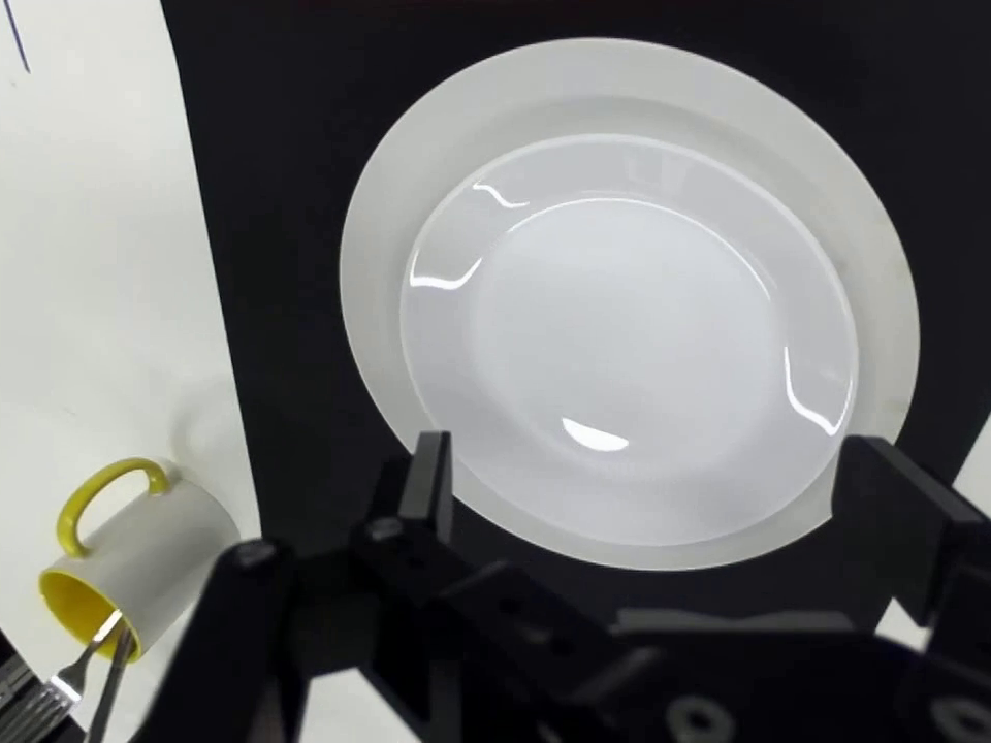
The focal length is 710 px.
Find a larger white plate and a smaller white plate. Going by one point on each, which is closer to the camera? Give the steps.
Larger white plate: pixel (583, 86), depth ≈ 24.7 cm
Smaller white plate: pixel (630, 336), depth ≈ 30.0 cm
Compare the depths: 24.7 < 30.0
Closer: larger white plate
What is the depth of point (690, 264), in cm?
27.4
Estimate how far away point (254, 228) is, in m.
0.365
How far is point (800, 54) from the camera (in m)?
0.237
